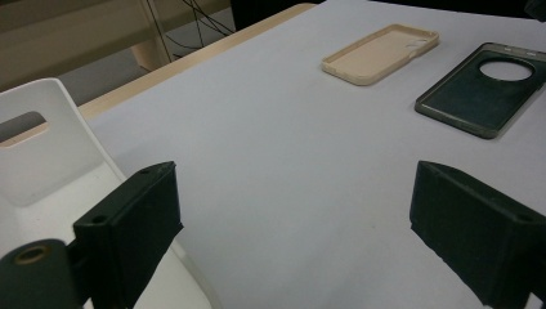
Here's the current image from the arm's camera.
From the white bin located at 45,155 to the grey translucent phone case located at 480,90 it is 45.0 cm.
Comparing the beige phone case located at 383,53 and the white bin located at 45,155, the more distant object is the beige phone case.
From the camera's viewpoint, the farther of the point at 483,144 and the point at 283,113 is the point at 283,113.
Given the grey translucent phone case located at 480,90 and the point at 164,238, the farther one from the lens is the grey translucent phone case located at 480,90.
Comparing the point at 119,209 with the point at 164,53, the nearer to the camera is the point at 119,209.
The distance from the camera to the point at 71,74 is 210.7 cm.
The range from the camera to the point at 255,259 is 20.0 cm.
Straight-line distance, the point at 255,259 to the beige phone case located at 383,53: 33.7 cm.
